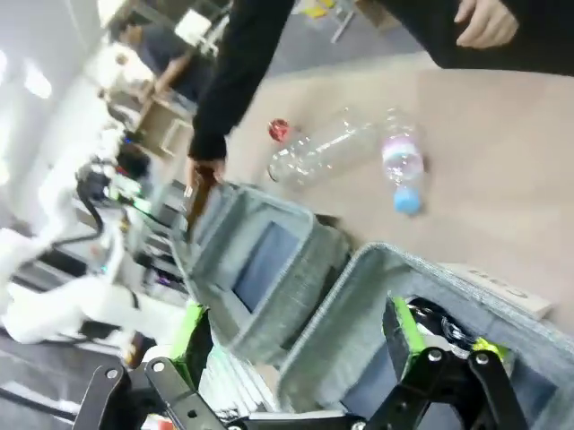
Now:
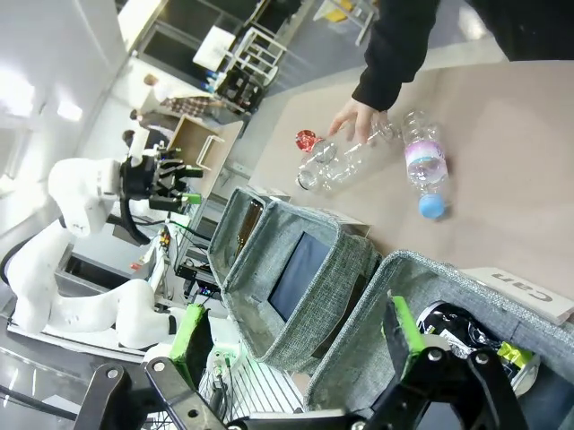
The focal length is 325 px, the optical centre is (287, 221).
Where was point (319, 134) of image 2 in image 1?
[293, 124]
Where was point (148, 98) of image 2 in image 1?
[117, 78]
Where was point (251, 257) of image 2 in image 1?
[216, 245]
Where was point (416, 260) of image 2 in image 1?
[393, 252]
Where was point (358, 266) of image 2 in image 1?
[328, 256]
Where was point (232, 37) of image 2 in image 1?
[208, 23]
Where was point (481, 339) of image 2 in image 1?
[456, 335]
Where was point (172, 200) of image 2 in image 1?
moved
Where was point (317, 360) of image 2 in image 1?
[284, 351]
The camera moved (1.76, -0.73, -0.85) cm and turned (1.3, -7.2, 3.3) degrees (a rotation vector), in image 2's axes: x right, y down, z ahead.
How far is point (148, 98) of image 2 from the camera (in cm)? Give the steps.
Same point in image 1: (117, 78)
Lens distortion: too large to triangulate
Estimated depth: about 452.8 cm
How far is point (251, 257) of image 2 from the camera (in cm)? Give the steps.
Same point in image 1: (216, 245)
Lens distortion: small
With the camera's turn undone = (216, 245) rotated by (-1.3, 7.2, -3.3) degrees = (259, 255)
Shift in x = 259 - 251 = 8 px, too small to triangulate
Estimated depth: about 66.8 cm
